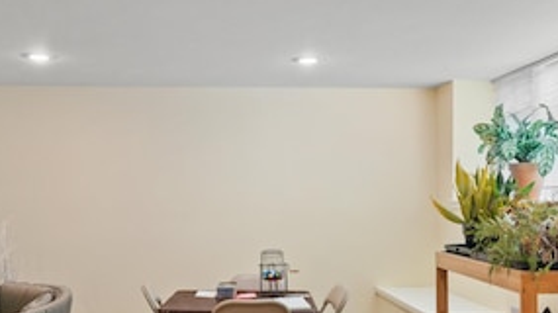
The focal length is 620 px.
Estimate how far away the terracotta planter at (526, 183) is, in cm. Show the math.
Edge pixels: (519, 162), (535, 200)
Physical size ≈ 20.2 cm
Size in pixels = √((535 - 519)² + (200 - 162)²) = 41 px
Depth = focal length × physical size / size in pixels = 620 × 20.2 / 41 = 305.5 cm
